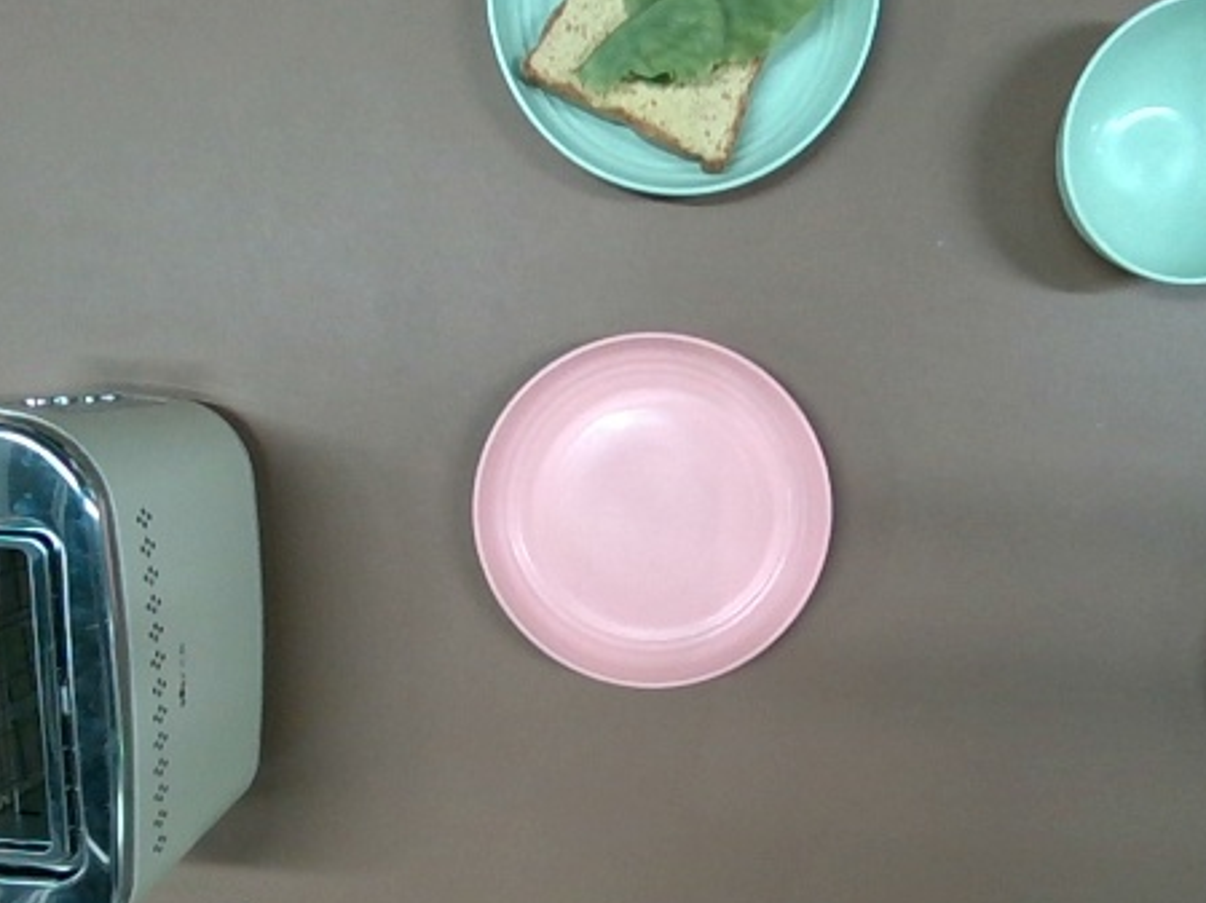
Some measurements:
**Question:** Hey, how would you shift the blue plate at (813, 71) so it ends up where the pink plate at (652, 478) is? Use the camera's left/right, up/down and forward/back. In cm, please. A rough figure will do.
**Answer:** 8 centimeters left / 21 centimeters down / 6 centimeters forward.

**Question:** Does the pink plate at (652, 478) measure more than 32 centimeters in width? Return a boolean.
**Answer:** False

